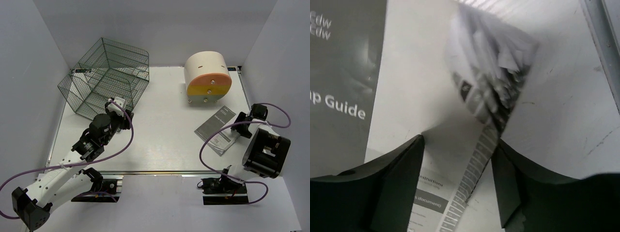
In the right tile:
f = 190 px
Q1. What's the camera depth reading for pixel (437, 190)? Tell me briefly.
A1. 6.9 inches.

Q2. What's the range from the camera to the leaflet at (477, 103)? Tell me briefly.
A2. Estimated at 5.4 inches.

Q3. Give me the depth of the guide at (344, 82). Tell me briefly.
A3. Close to 5.4 inches.

